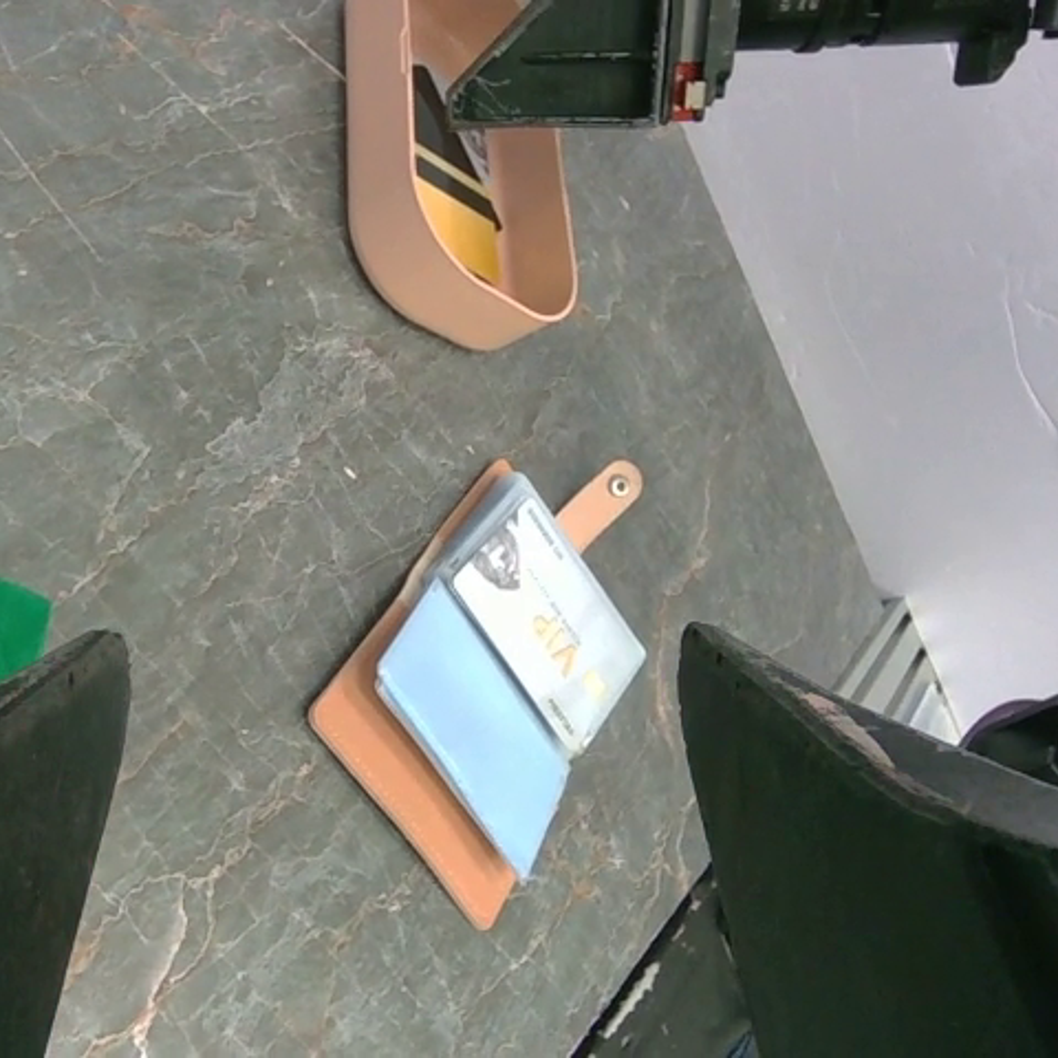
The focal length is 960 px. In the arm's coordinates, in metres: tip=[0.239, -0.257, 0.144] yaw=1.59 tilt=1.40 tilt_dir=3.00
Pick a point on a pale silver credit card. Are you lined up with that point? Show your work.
Pale silver credit card: at (523, 583)
Where the gripper would land, going straight down: (40, 782)
Gap right in the image ≈ 0.164 m
Gap up in the image ≈ 0.094 m
Image right, in the arm's axes = (cos(yaw), sin(yaw)) = (cos(1.59), sin(1.59)) = (-0.019, 1.000)
Image up, in the arm's axes = (-sin(yaw), cos(yaw)) = (-1.000, -0.019)
Move = gap right × image right + gap up × image up = 0.164 × (-0.019, 1.000) + 0.094 × (-1.000, -0.019) = (-0.097, 0.162) m
Goal = tip + move = (0.239, -0.257) + (-0.097, 0.162) = (0.142, -0.095) m
Distance to move = √((-0.097)² + 0.162²) = 0.189 m
Lined up (within 0.02 m)? 0.189 ≥ 0.02, so no
